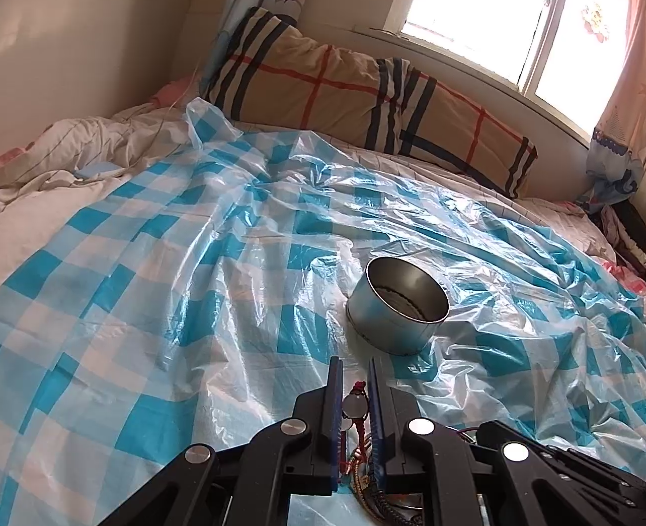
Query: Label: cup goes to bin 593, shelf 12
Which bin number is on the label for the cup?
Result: The label says the cup goes to bin 593.
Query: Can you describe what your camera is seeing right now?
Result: I see my black gripper in front of a bed covered with a blue and white checkered plastic sheet, with a silver cup on it, plaid pillows behind and a bright window.
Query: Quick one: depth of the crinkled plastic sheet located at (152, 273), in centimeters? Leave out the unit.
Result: 27.5
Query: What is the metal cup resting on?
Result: A blue and white checkered plastic sheet.
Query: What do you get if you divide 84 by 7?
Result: 12
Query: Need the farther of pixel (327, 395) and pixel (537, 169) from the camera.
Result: pixel (537, 169)
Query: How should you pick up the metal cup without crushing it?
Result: Grip its sides gently.
